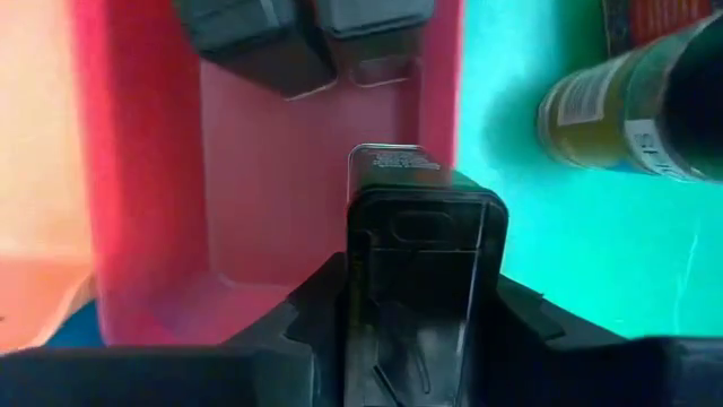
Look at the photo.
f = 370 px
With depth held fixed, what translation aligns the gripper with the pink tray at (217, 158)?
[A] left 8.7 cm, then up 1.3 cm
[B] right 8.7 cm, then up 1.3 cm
A
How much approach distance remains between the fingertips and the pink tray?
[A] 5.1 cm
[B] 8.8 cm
B
